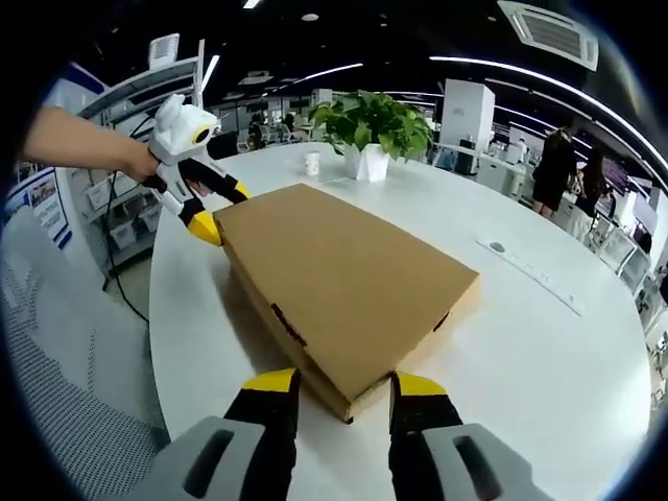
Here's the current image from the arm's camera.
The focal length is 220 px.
<question>Length of the straight line joining the power strip at pixel column 528, row 271 and the shoe box at pixel column 338, row 283 (cm)? Round it.</question>
<answer>42 centimeters</answer>
<question>Measure the side wall at pixel column 286, row 325 to the small white cup at pixel column 313, row 162, straight line. Give it in cm. Round it.</question>
<answer>69 centimeters</answer>
<question>Please tell me the depth of the potted plant at pixel column 373, row 130 as seen from the camera. Give it in cm. Round it.</question>
<answer>53 centimeters</answer>
<question>Estimate how far from the lens the shoe box at pixel column 338, row 283 is. Give it in cm. Round it.</question>
<answer>15 centimeters</answer>
